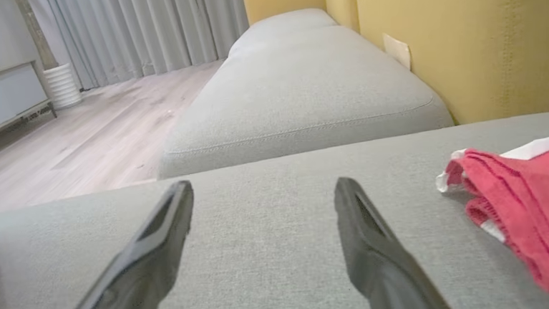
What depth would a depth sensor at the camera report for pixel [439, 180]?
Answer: 11.7 inches.
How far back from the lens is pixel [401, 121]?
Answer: 24.0 inches.
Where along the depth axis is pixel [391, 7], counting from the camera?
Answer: 38.6 inches.
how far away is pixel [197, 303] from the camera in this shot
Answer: 9.4 inches.
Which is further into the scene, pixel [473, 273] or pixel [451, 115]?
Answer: Pixel [451, 115].
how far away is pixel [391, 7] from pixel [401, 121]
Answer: 20.4 inches.
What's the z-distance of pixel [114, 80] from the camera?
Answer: 155.7 inches.
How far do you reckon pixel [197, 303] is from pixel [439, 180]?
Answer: 8.4 inches.
